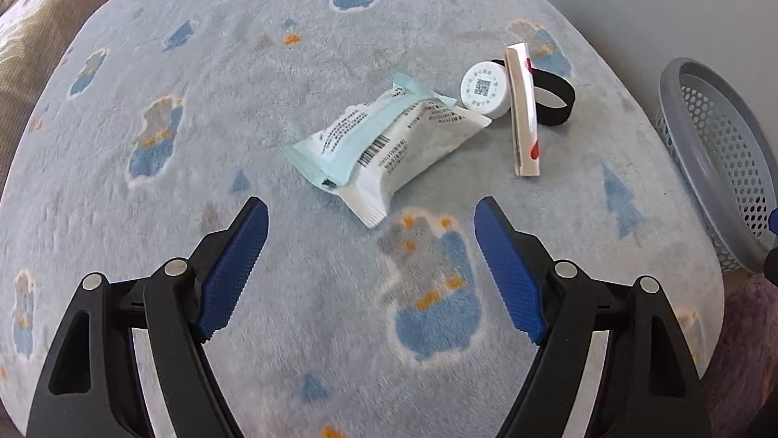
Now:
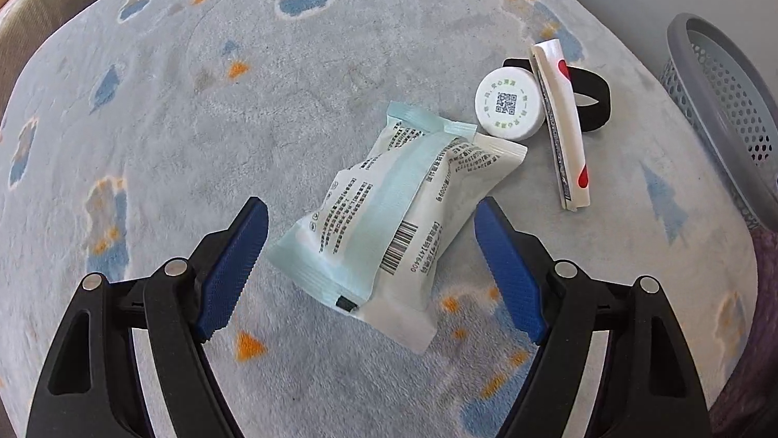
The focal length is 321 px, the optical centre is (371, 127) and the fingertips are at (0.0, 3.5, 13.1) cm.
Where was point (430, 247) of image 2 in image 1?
[395, 153]
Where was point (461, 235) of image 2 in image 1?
[428, 172]
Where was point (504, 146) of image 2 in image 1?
[473, 115]
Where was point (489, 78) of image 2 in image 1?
[474, 68]
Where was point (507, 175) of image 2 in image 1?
[471, 136]
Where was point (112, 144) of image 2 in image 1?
[179, 74]
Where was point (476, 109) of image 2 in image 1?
[461, 90]
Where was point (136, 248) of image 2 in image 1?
[180, 145]
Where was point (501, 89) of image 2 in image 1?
[480, 76]
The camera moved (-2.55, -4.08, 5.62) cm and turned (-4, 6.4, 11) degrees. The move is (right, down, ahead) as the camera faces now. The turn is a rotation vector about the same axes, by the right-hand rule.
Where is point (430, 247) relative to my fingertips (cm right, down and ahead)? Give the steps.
Match in image 1: (395, 153)
Lens distortion: small
Corrected for the turn = (395, 153) rotated by (4, -6.4, -11) degrees = (362, 129)
Shift in y = 129 - 247 = -118 px
Pixels from centre = 129 - 127 = 2 px
Depth = (focal length * move down - pixels from centre * move ahead) / shift = (321 * (-4.08) - 2 * 5.62) / (-118) = (-1309.68 - 11.24) / (-118) = -1320.92 / (-118) = 11.2 cm
Right of the camera ≈ 2.2 cm
Down from the camera ≈ 4.5 cm
Offset = (right, down, depth) - fingertips = (2.2, 4.5, 11.2) - (0.0, 3.5, 13.1) = (2.2, 1.0, -1.9) cm
If I closed now, would that point be between the fingertips? maybe
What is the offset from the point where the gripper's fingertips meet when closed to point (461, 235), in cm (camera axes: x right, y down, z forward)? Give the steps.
Match in image 1: (428, 172)
Lens distortion: too large to triangulate
Depth by eye ≈ 14.0 cm
Right of the camera ≈ 4.2 cm
Down from the camera ≈ 5.1 cm
Offset = (right, down, depth) - fingertips = (4.2, 5.1, 14.0) - (0.0, 3.5, 13.1) = (4.2, 1.6, 0.9) cm
If I closed now, would that point be between the fingertips? maybe
